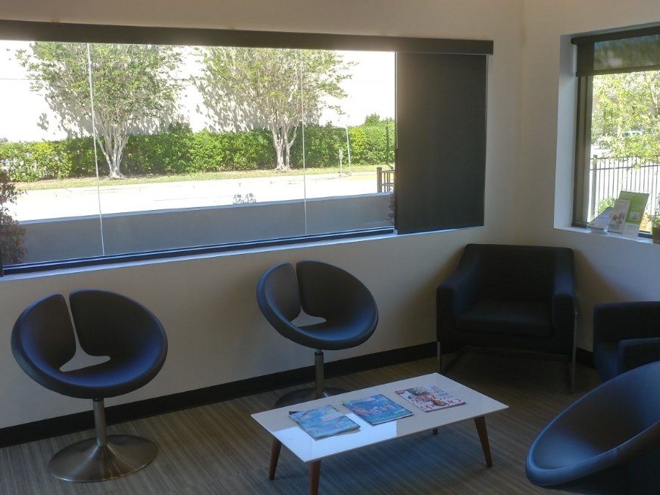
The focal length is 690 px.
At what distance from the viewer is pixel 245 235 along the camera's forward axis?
480cm

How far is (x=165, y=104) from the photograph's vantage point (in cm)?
440

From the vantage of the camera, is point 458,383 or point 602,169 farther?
point 602,169

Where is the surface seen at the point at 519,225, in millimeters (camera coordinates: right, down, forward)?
(1565, -182, 5708)

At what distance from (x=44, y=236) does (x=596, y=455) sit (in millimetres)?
3260

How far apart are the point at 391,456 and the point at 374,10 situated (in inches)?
118

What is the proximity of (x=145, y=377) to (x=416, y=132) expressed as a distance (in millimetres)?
2697

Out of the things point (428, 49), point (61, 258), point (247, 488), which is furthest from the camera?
point (428, 49)

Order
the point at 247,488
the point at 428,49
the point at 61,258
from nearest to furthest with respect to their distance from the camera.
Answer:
the point at 247,488 → the point at 61,258 → the point at 428,49

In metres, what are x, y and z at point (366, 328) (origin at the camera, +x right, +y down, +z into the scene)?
(0.23, 0.52, 4.42)

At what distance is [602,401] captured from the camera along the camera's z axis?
9.84 feet

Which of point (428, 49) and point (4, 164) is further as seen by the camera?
point (428, 49)

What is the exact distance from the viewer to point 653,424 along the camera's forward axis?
2.64 m

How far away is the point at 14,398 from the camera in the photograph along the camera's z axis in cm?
404

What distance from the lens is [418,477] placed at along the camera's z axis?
3643 millimetres

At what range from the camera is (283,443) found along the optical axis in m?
3.30

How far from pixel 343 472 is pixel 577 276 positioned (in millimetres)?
2591

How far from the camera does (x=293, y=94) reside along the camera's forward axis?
481cm

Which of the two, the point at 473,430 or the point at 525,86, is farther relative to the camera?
the point at 525,86

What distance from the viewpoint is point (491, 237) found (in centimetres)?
564

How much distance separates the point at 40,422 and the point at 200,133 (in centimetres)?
204

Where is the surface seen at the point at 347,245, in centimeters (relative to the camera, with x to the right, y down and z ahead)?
(13, -2, 501)

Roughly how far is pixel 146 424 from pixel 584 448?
2678 mm
